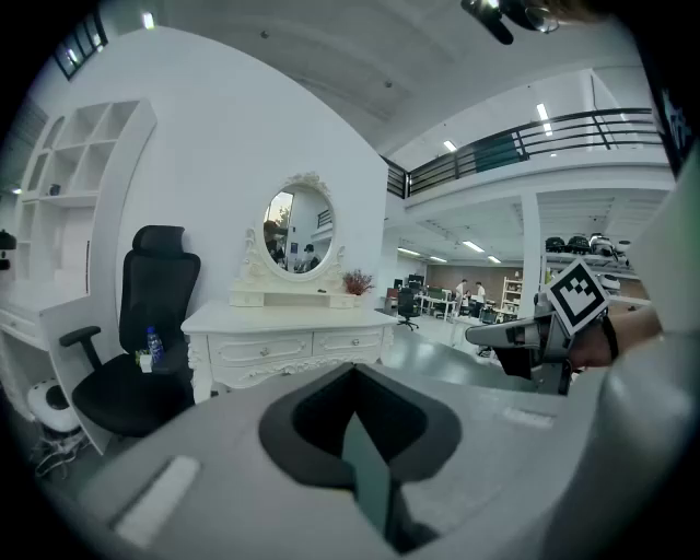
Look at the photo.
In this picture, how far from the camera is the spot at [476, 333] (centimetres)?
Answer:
I'd say 18.9 cm.
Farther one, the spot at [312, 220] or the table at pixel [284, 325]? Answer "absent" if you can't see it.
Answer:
The spot at [312, 220] is further away.
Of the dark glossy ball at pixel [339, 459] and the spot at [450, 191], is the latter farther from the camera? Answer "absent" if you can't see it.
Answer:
absent
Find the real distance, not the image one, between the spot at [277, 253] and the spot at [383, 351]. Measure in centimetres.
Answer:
Close to 83.7 cm.
